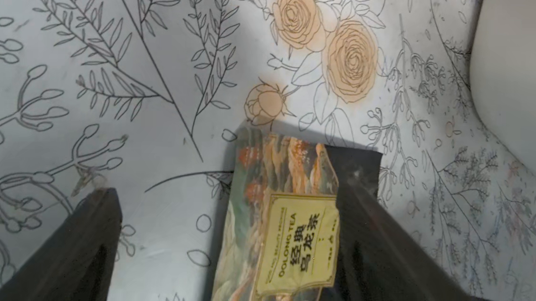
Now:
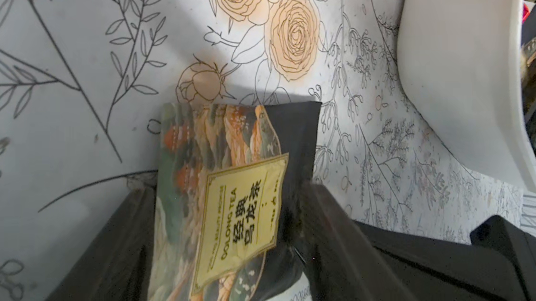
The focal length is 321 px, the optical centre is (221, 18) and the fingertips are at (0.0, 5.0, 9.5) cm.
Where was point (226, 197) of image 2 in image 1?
[286, 219]
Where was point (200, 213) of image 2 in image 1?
[263, 226]
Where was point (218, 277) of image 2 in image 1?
[275, 294]
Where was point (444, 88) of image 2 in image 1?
[522, 117]
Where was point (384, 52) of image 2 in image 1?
[454, 77]
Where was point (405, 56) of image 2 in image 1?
[478, 81]
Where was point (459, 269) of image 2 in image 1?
out of view
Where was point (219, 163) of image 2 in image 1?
[282, 186]
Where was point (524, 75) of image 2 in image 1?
out of view
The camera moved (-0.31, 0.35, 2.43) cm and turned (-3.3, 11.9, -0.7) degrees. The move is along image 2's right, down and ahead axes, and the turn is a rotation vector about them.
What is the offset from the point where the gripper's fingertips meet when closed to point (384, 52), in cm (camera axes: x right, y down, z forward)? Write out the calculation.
In image 1: (454, 77)
Lens distortion: small
Corrected for the turn = (454, 77) rotated by (3.3, -11.9, 0.7) degrees = (362, 55)
Shift in x = 362 - 384 = -22 px
Pixels from centre = 362 - 221 = 141 px
Depth = (focal length × move right - pixels from centre × move ahead) / shift = (321 × (-0.31) - 141 × 2.43) / (-22) = (-99.51 - 342.63) / (-22) = -442.14 / (-22) = 20.1 cm
Right of the camera = (x - centre x) × depth / focal length = (384 - 221) × 20.1 / 321 = 10.2 cm
Down from the camera = (y - centre y) × depth / focal length = (52 - 18) × 20.1 / 321 = 2.1 cm
From the fingertips = (right, down, depth) - fingertips = (10.2, 2.1, 20.1) - (0.0, 5.0, 9.5) = (10.2, -2.9, 10.6) cm
Between the fingers? no
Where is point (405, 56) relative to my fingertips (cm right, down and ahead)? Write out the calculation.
In image 1: (478, 81)
Lens distortion: small
Corrected for the turn = (478, 81) rotated by (3.3, -11.9, 0.7) degrees = (381, 58)
Shift in x = 381 - 405 = -24 px
Pixels from centre = 381 - 221 = 160 px
Depth = (focal length × move right - pixels from centre × move ahead) / shift = (321 × (-0.31) - 160 × 2.43) / (-24) = (-99.51 - 388.8) / (-24) = -488.31 / (-24) = 20.3 cm
Right of the camera = (x - centre x) × depth / focal length = (405 - 221) × 20.3 / 321 = 11.6 cm
Down from the camera = (y - centre y) × depth / focal length = (56 - 18) × 20.3 / 321 = 2.4 cm
From the fingertips = (right, down, depth) - fingertips = (11.6, 2.4, 20.3) - (0.0, 5.0, 9.5) = (11.6, -2.6, 10.8) cm
Between the fingers? no
